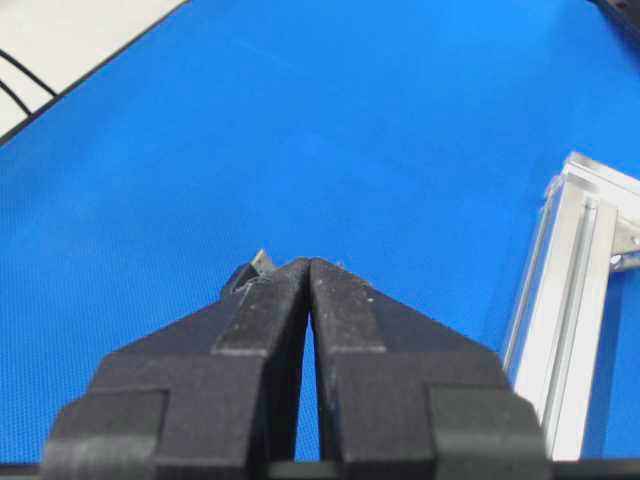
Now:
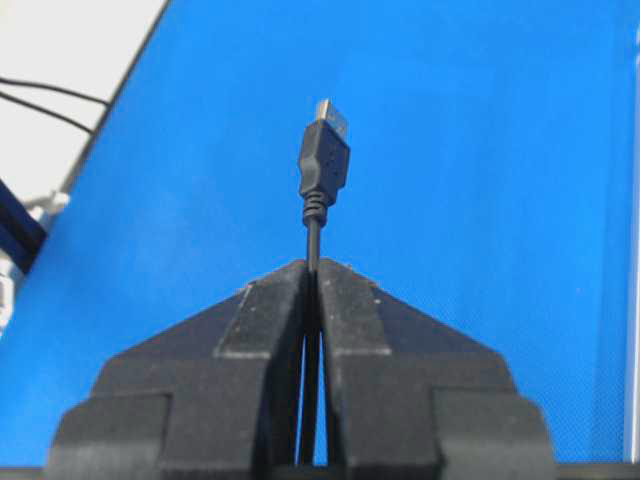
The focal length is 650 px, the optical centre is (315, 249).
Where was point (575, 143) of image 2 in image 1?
[467, 264]
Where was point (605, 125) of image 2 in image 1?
[496, 257]
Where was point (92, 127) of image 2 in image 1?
[33, 111]
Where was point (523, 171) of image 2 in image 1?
[416, 273]
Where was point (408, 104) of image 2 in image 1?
[333, 186]
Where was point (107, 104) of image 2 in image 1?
[55, 95]
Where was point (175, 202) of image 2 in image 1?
[88, 198]
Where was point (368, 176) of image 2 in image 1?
[278, 233]
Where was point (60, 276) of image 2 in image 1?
out of view
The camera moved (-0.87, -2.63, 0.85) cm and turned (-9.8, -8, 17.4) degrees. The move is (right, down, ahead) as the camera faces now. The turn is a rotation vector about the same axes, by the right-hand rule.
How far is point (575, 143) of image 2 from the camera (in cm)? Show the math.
Match in image 1: (467, 264)
Lens distortion: small
Corrected for the turn = (467, 264) rotated by (9.8, 8, -17.4) degrees = (549, 88)
Disparity in y = 88 − 143 = -55 px
Pixels from centre = 88 − 249 = -161 px
Depth = (focal length × move down − pixels from centre × move ahead) / disparity = (650 × (-2.63) − (-161) × 0.85) / (-55) = (-1709.5 − (-136.85)) / (-55) = -1572.65 / (-55) = 28.6 cm
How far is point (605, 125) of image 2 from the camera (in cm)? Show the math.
Match in image 1: (496, 257)
Lens distortion: small
Corrected for the turn = (496, 257) rotated by (9.8, 8, -17.4) degrees = (578, 71)
Disparity in y = 71 − 125 = -54 px
Pixels from centre = 71 − 249 = -178 px
Depth = (focal length × move down − pixels from centre × move ahead) / disparity = (650 × (-2.63) − (-178) × 0.85) / (-54) = (-1709.5 − (-151.3)) / (-54) = -1558.2 / (-54) = 28.9 cm
